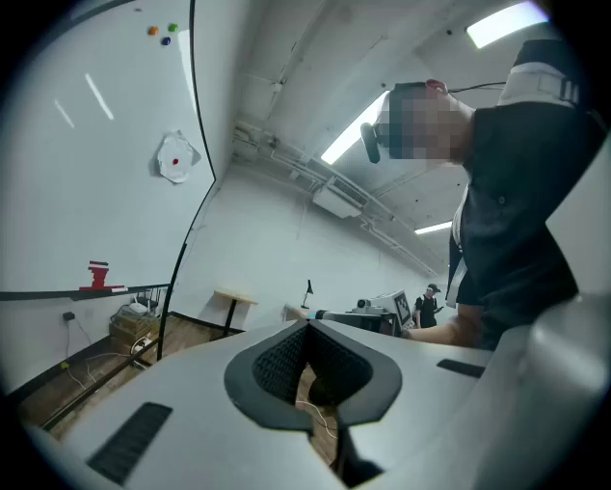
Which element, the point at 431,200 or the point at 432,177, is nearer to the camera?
the point at 432,177

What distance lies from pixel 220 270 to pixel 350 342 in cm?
267.2

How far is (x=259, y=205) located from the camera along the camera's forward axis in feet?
8.98

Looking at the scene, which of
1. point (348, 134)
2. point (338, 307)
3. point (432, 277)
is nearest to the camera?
point (348, 134)

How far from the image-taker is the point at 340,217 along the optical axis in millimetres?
3594

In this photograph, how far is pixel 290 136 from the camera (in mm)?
2075

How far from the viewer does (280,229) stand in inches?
112.76

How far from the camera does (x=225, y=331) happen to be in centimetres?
186.1

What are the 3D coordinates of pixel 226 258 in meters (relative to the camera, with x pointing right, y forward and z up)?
(-1.358, 2.341, -0.240)

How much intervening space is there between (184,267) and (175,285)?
32.8 centimetres

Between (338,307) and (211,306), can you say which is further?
(338,307)

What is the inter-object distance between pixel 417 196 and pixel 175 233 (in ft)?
13.18

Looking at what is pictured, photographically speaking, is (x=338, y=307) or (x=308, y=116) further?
(x=338, y=307)

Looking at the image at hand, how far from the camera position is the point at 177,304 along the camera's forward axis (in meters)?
1.85

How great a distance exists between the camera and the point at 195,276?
2061 millimetres

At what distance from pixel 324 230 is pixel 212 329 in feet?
9.73

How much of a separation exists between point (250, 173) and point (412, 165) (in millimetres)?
3058

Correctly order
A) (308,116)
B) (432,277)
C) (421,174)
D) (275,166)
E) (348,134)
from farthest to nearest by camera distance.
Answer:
(432,277) > (275,166) > (421,174) > (308,116) > (348,134)

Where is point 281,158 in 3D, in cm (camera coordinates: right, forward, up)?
(-42.8, 241.4, 157.0)

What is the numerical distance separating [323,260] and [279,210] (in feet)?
4.66

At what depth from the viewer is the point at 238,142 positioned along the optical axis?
2.11 metres

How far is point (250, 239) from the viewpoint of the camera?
2.57 metres

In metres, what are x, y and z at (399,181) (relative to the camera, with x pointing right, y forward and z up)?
(1.788, 2.382, 1.211)
